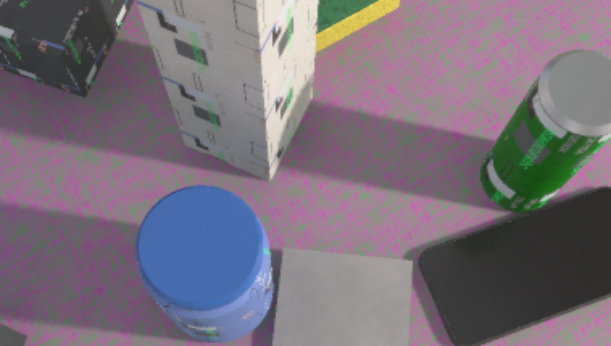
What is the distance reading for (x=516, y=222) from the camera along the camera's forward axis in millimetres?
500

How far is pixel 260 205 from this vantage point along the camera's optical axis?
51.0cm

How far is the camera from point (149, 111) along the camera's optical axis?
0.536 meters

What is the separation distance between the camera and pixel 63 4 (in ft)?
1.630

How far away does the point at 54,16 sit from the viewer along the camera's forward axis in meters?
0.493

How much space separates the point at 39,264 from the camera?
490 mm

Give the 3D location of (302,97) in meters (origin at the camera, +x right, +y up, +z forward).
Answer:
(-0.002, 0.052, 0.504)

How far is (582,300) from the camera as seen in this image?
48.0cm

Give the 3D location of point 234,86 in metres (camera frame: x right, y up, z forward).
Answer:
(-0.039, 0.048, 0.402)

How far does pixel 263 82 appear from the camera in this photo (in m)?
0.385

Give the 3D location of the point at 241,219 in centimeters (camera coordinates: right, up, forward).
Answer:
(-3.5, -2.5, 38.6)

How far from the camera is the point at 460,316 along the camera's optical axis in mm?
474
